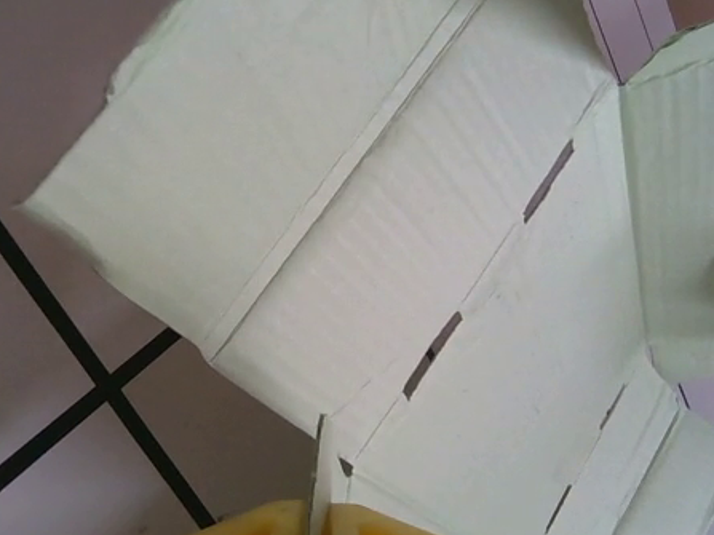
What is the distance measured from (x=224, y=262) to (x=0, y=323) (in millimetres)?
59

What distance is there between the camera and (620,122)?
0.502 feet

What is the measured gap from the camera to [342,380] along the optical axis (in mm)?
113

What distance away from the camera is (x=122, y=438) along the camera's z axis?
131mm

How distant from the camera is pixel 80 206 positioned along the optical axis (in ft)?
0.24

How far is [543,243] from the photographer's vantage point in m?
0.15

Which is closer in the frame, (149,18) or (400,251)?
(400,251)

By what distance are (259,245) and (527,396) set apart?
0.11m

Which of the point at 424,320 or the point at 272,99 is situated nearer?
the point at 272,99

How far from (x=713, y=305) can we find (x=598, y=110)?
10.9cm

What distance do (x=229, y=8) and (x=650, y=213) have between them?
139mm

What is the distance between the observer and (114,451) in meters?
0.13

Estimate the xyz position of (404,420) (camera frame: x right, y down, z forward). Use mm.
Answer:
(10, 32, 130)

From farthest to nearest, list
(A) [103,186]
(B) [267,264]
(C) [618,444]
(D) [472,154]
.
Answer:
(C) [618,444], (D) [472,154], (B) [267,264], (A) [103,186]

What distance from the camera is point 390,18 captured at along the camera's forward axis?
0.330 ft

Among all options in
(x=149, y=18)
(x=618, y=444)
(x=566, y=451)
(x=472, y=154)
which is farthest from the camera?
(x=618, y=444)

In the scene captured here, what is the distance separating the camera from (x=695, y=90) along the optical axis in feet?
0.48

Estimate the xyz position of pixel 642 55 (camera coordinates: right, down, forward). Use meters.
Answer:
(0.207, -0.154, 0.483)

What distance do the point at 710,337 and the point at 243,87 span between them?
0.695 feet

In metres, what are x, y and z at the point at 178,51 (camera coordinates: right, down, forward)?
(-0.022, -0.027, 0.078)

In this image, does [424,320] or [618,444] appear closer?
[424,320]

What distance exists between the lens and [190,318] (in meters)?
0.09

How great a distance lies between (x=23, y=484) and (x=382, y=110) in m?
0.10
